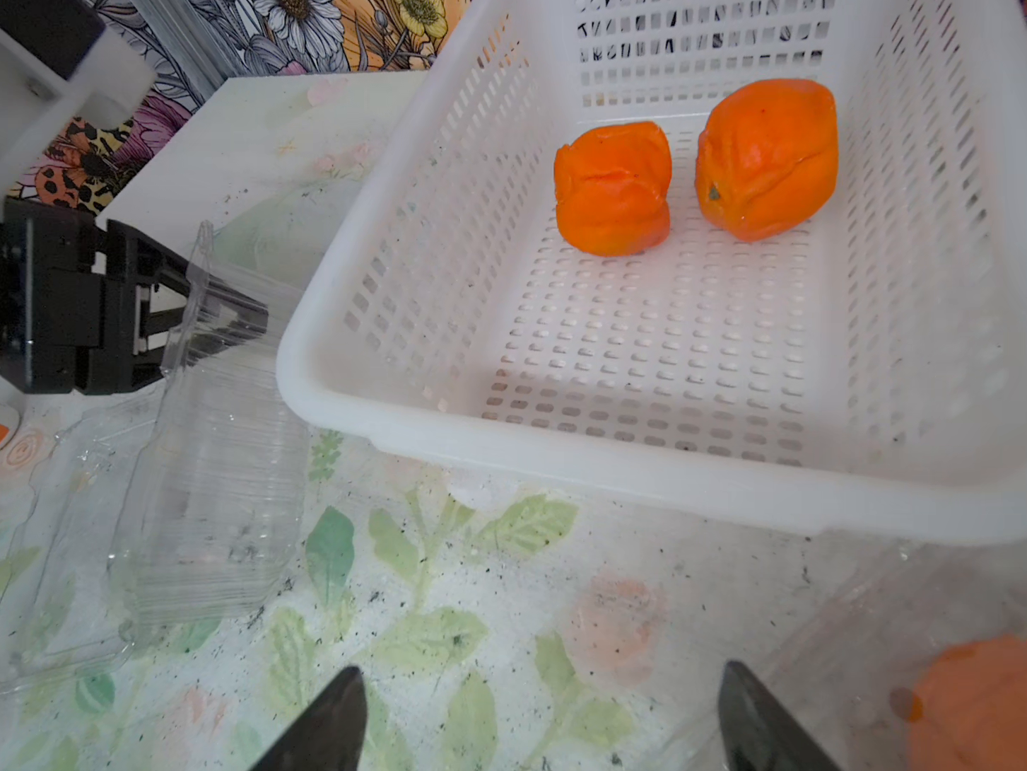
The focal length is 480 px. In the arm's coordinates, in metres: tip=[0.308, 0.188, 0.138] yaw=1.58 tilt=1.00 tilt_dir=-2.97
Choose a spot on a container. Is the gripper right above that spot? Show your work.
Container: pixel (854, 372)
Where the gripper would land: (612, 693)
Offset right in the picture ≈ 0.130 m
Offset up in the picture ≈ 0.132 m
Picture right, in the arm's axes = (cos(yaw), sin(yaw)) = (cos(1.58), sin(1.58)) = (-0.009, 1.000)
Picture up, in the arm's axes = (-sin(yaw), cos(yaw)) = (-1.000, -0.009)
Move = offset right × picture right + offset up × picture up = 0.130 × (-0.009, 1.000) + 0.132 × (-1.000, -0.009) = (-0.133, 0.129) m
New position = tip + move = (0.308, 0.188) + (-0.133, 0.129) = (0.175, 0.317) m
Length of the move = √((-0.133)² + 0.129²) = 0.185 m
Lined up (within 0.02 m)? 0.185 ≥ 0.02, so no
